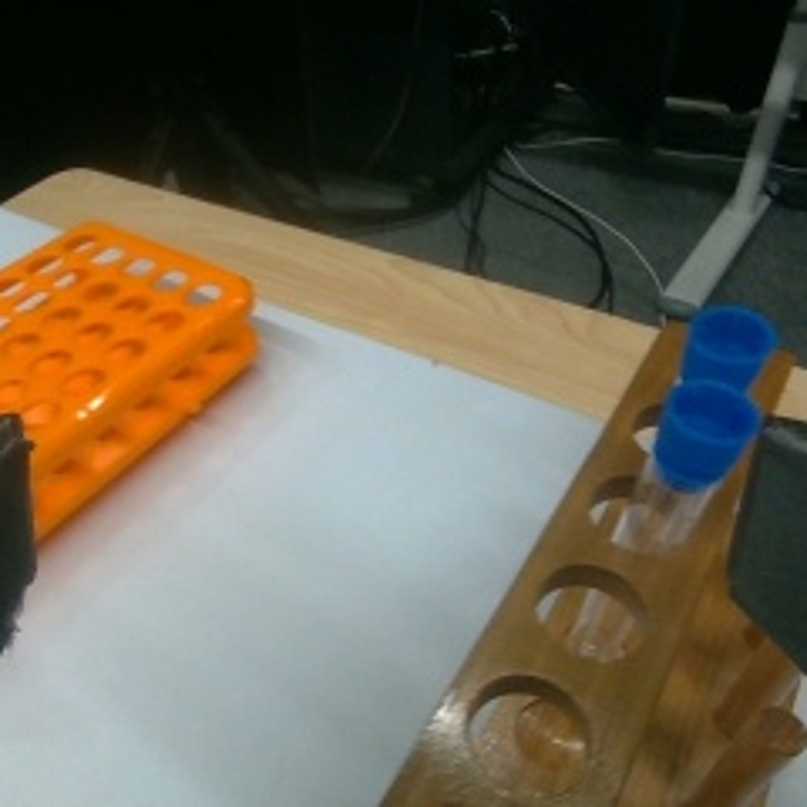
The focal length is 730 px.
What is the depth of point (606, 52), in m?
1.566
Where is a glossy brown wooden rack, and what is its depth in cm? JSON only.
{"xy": [590, 744], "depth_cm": 13.5}
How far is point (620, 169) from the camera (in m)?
1.717
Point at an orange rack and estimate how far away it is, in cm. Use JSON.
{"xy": [99, 337], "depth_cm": 31.6}
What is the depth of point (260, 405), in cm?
33.8
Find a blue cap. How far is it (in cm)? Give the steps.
Pixel: (707, 428)
Edge pixels: (677, 485), (725, 388)
Apparent size = √((725 − 677)² + (485 − 388)²) = 108 px
True size ≈ 2.1 cm
Depth = focal length × true size / apparent size = 730 × 2.1 / 108 = 14.2 cm
